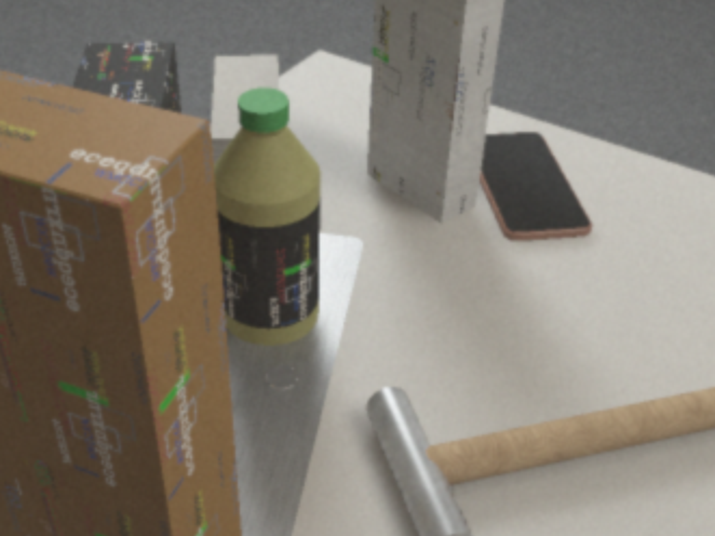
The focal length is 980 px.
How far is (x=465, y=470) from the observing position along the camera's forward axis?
1.808 feet

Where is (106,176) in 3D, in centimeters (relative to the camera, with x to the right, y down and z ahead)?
(-7.2, -2.6, 27.7)

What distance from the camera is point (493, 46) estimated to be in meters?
0.696

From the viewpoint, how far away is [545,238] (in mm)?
752

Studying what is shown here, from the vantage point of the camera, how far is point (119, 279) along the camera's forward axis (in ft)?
0.934

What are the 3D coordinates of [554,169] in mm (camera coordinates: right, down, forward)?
(160, -80, 815)

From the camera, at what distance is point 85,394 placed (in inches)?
12.88

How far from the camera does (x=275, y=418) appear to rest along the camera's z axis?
0.601 meters

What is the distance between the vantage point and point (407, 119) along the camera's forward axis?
0.748 m

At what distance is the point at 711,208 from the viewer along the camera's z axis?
31.22 inches

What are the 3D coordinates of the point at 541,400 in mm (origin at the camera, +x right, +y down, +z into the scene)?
(116, 84, 622)

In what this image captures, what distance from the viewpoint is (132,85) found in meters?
0.622
